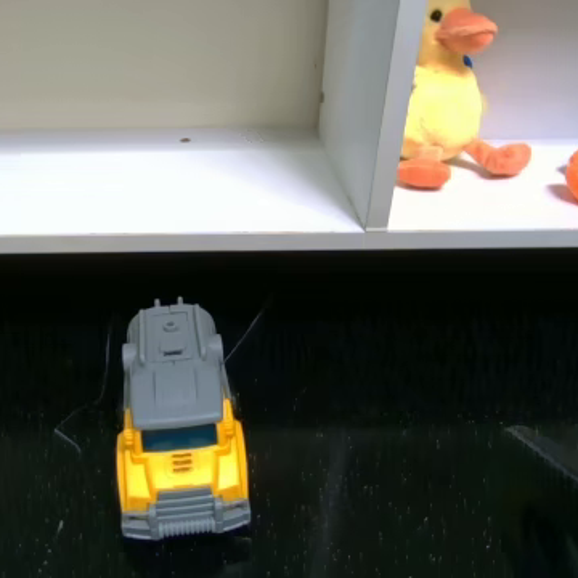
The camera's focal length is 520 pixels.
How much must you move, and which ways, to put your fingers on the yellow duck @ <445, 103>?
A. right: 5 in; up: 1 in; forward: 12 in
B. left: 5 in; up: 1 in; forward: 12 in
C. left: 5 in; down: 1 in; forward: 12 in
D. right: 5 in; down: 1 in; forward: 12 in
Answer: A
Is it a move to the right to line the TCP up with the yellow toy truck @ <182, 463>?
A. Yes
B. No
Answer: B
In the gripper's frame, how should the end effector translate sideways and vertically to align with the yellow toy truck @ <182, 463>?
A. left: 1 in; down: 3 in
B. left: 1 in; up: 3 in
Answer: A
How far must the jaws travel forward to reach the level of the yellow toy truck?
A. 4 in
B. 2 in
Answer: A
